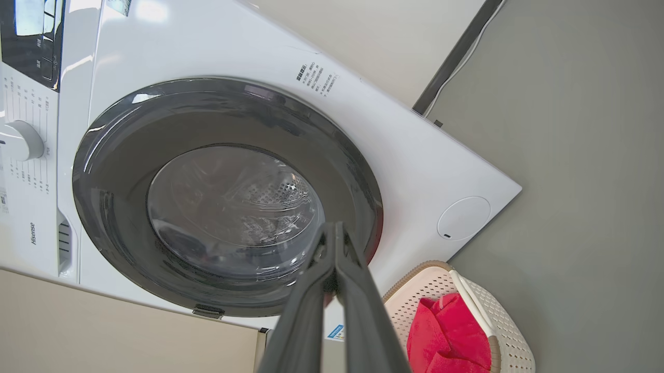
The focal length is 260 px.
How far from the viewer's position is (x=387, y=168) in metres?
0.38

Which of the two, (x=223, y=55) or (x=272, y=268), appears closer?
(x=223, y=55)

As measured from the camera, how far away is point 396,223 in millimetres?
432

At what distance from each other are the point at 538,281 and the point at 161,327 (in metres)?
1.08

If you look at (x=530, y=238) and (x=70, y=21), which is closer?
(x=70, y=21)

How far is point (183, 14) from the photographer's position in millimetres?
263

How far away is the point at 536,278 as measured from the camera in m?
0.39

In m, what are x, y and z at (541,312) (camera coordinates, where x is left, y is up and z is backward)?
(-0.309, -0.183, -0.362)

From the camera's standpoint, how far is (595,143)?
0.38m

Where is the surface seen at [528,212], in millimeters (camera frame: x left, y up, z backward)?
(-341, -41, -431)

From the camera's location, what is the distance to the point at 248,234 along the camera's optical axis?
0.47m

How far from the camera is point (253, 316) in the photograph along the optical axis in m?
0.52

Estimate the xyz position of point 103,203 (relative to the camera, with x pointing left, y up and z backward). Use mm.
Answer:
(319, -21, -343)

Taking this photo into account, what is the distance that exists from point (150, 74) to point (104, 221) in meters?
0.23

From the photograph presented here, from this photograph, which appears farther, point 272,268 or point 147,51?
point 272,268

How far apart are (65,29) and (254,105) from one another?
8.99 inches

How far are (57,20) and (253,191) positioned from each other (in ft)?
1.00

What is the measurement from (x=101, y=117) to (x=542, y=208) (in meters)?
0.65

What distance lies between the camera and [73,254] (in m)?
0.41

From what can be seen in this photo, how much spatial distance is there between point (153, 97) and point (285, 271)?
1.175ft

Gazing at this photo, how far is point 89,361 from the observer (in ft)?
2.47
